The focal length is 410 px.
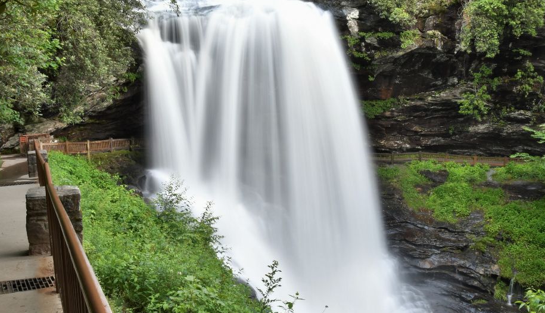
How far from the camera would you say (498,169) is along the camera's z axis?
19933 mm

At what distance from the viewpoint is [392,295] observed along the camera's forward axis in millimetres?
15028

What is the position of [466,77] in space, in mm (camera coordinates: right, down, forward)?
(9729, -3963, 20902)

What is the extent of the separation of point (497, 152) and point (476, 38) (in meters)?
6.34

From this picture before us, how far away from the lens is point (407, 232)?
17.9 meters

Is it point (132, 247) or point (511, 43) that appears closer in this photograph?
point (132, 247)

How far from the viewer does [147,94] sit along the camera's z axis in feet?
59.8

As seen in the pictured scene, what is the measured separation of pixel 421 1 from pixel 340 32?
3.99 meters

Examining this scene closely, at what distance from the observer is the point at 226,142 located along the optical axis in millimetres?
19157

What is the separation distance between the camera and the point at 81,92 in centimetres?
1419

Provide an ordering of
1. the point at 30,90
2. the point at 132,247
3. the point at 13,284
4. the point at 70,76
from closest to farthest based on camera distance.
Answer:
the point at 13,284
the point at 132,247
the point at 30,90
the point at 70,76

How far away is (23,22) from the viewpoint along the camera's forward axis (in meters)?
7.24

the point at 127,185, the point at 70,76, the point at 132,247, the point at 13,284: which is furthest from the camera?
the point at 127,185

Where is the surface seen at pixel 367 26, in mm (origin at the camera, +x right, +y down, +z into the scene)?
(4578, -6299, 20003)

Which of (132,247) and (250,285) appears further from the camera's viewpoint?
(250,285)

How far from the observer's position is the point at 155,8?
1931 cm

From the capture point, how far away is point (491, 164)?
67.0ft

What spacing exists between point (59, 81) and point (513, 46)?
19.5 meters

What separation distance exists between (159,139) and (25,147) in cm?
677

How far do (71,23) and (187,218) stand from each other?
675cm

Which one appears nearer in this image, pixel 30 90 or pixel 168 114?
pixel 30 90

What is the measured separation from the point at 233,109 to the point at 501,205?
41.2 ft

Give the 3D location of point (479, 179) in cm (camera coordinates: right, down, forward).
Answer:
(970, 108, 1954)
